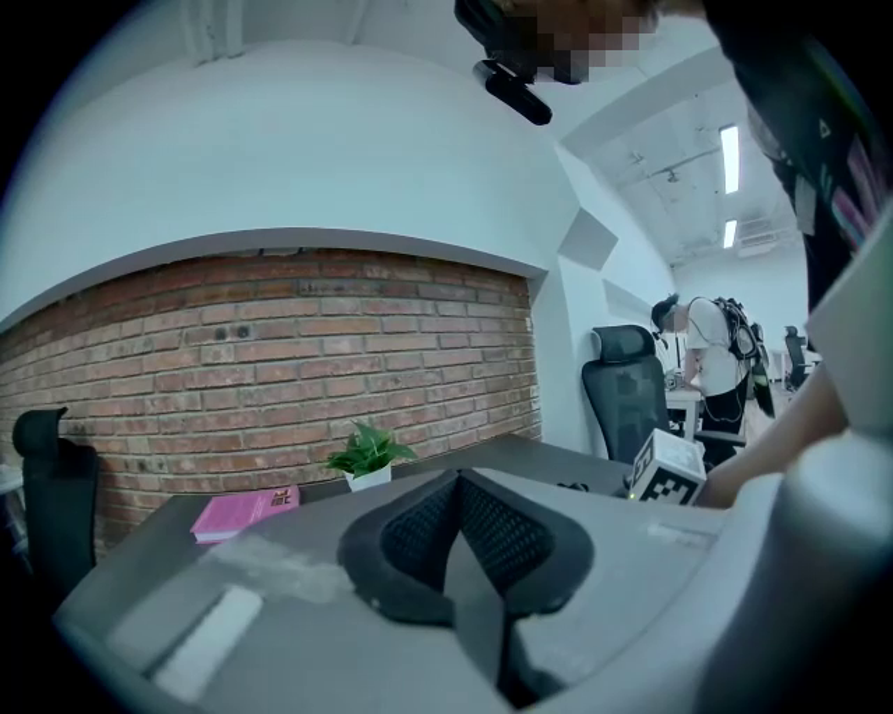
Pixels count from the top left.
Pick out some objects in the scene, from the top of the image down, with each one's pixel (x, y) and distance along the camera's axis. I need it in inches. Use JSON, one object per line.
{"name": "black office chair", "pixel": [624, 384], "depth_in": 27.8}
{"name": "potted green plant", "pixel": [366, 460], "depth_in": 15.3}

